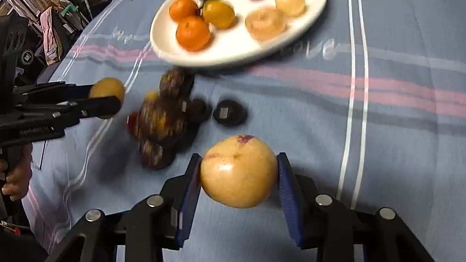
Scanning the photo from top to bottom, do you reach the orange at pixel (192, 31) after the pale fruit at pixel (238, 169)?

No.

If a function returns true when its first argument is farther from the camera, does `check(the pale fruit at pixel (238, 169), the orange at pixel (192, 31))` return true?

No.

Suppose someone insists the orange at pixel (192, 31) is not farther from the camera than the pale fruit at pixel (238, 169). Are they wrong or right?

Wrong.

